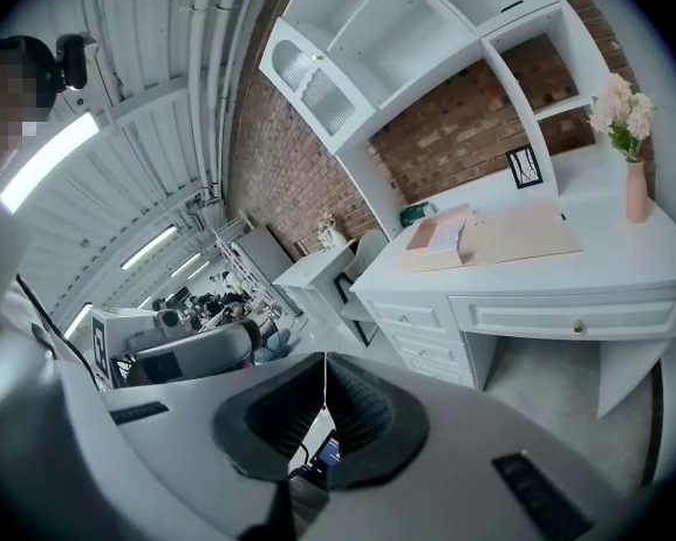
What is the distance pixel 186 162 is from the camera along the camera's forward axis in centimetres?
183.0

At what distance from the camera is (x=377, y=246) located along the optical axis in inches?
49.28

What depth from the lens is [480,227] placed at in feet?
1.62

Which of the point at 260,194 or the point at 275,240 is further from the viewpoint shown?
the point at 275,240

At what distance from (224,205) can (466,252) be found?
14.199ft

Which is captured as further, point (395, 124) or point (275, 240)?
point (275, 240)

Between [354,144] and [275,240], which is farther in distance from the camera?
[275,240]

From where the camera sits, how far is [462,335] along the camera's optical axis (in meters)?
0.47

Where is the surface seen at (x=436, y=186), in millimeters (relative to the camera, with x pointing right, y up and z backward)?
(527, 445, -834)

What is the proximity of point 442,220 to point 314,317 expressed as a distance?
1.84m

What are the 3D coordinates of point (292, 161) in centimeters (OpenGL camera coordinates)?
(-39.3, 96.4, -138.2)

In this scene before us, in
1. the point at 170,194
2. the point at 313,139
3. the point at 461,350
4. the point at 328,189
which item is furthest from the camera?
the point at 170,194

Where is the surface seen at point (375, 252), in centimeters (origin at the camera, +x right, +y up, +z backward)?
(27.8, 13.5, -129.8)

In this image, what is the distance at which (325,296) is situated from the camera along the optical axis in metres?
1.31

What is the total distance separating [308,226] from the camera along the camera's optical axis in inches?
75.06

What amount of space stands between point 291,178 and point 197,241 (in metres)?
3.64

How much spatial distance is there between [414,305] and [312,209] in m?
1.43

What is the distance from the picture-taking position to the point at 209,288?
3.73m

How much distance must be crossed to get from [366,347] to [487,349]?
1.02 meters

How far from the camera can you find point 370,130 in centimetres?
68.7

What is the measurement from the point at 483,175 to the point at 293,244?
2213 mm

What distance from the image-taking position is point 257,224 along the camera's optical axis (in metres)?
2.88

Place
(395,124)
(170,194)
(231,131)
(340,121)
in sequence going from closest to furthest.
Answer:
(340,121)
(395,124)
(231,131)
(170,194)
